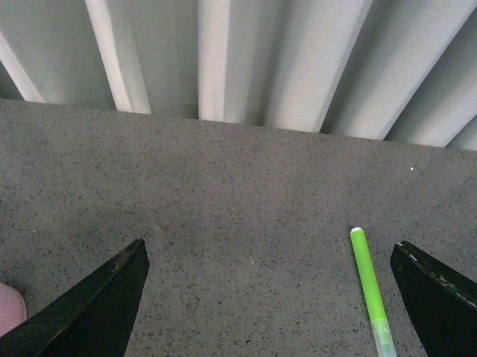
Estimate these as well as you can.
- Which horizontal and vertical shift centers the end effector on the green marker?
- Right by 121 mm, down by 180 mm
